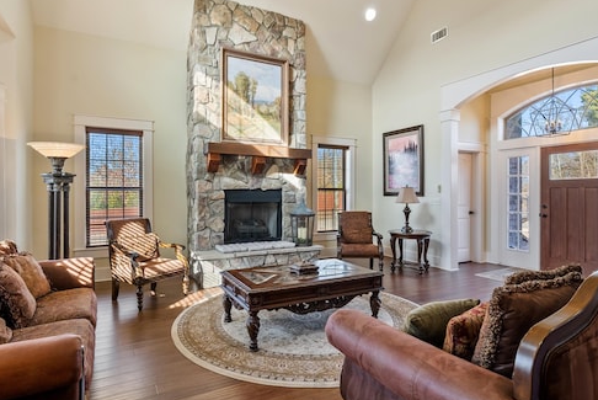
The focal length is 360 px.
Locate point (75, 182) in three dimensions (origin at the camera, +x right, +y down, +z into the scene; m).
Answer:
(-3.04, -0.24, 4.82)

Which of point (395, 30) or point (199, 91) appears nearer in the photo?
point (199, 91)

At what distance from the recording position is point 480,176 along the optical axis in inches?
251

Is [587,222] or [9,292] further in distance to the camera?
[587,222]

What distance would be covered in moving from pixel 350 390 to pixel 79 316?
5.92 feet

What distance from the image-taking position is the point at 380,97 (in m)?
6.92

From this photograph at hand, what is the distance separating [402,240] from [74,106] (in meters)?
5.43

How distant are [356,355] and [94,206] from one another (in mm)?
4646

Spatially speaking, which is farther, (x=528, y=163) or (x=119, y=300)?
(x=528, y=163)

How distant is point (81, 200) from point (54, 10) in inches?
96.3

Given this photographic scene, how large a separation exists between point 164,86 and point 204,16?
117 cm

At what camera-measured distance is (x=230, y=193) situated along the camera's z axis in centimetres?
530

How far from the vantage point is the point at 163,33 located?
16.8 ft

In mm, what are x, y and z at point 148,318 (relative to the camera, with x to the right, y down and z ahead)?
(-1495, 1168, 3545)

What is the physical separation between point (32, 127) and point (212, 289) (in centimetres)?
312

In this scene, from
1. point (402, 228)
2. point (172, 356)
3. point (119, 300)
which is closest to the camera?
point (172, 356)

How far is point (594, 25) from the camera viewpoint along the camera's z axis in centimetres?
391

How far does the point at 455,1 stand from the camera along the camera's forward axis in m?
5.37

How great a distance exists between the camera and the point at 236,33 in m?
5.22

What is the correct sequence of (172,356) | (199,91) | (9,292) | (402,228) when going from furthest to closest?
(402,228) > (199,91) > (172,356) > (9,292)

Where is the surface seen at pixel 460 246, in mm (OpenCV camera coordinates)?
(2844, 819, 6387)

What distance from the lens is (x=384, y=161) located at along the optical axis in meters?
6.84

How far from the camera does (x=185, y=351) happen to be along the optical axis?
2.84 m
